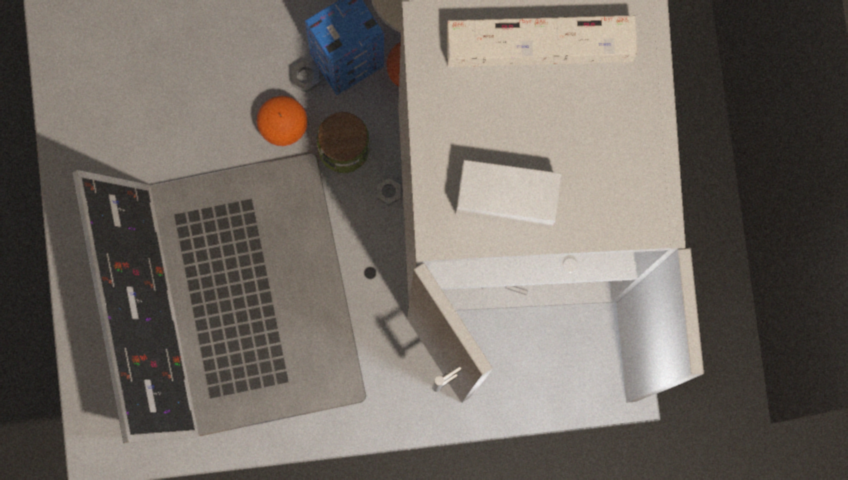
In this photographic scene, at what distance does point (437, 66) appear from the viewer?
221.2cm

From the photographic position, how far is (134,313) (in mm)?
2620

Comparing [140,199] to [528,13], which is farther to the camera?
[140,199]

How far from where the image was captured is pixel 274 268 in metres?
2.757

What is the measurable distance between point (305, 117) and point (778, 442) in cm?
112.5

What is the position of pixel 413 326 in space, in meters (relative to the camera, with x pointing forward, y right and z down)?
(2.727, -0.014, 0.119)

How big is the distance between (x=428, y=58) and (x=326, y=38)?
0.426m

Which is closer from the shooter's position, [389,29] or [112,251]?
[112,251]

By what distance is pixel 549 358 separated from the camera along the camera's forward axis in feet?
9.054

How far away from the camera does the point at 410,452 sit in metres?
3.371

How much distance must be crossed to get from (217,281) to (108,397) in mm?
220

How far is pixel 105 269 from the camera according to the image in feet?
8.428

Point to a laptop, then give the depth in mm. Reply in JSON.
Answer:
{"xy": [219, 298], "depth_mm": 2749}

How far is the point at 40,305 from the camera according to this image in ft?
11.128

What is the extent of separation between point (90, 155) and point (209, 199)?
18.2 cm

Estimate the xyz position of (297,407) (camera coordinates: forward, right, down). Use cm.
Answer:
(273.1, -17.5, 23.2)

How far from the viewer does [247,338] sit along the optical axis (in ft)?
8.996
